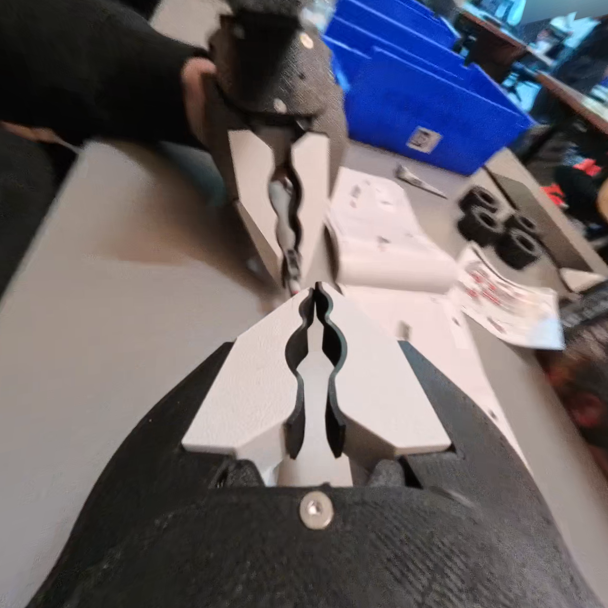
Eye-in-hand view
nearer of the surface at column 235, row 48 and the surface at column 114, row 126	the surface at column 235, row 48
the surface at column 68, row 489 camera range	12.4 centimeters
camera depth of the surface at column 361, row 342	9.3 centimeters
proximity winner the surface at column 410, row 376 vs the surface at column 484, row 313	the surface at column 410, row 376
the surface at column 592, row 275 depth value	42.6 centimeters
